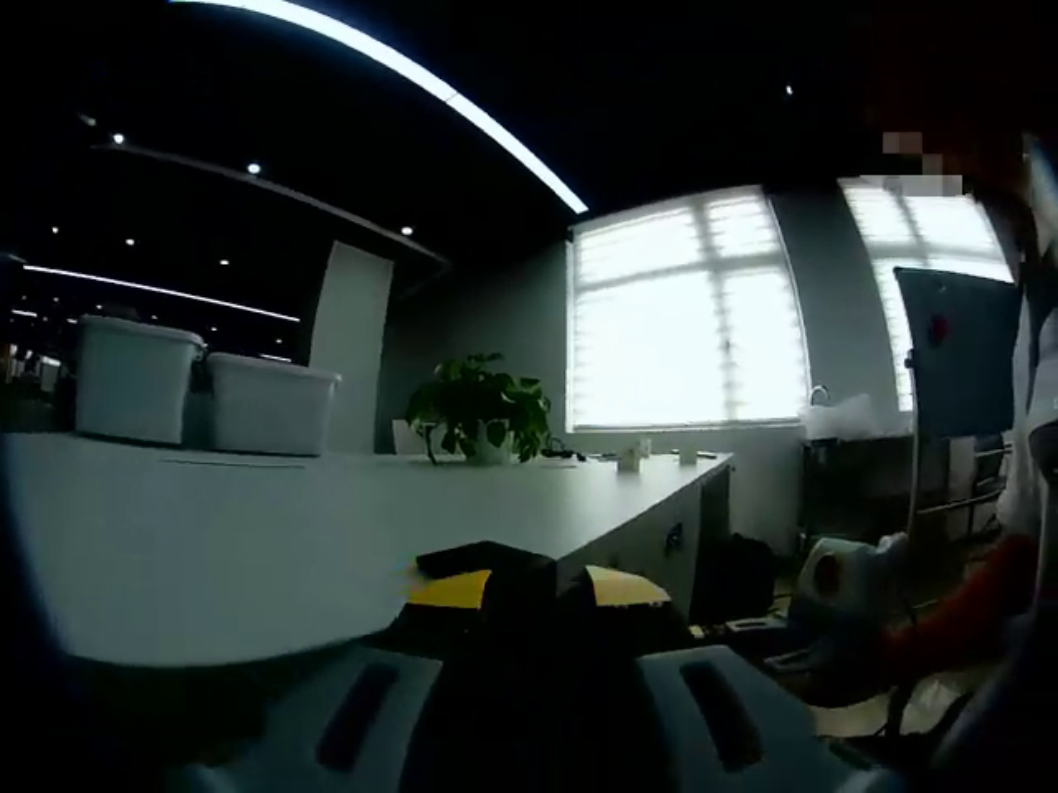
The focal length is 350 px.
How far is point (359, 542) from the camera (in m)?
0.174
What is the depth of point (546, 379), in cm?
278.4
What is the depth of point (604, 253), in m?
2.701
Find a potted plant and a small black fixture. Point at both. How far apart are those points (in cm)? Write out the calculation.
Potted plant: pixel (480, 410), depth ≈ 95.4 cm
Small black fixture: pixel (483, 562), depth ≈ 14.6 cm
Gap in the image plane ≈ 14.7 cm
Depth gap = 95.4 − 14.6 = 80.8 cm
Total distance = √(gap in the image plane² + depth gap²) = √(14.7² + 80.8²) = 82.1 cm
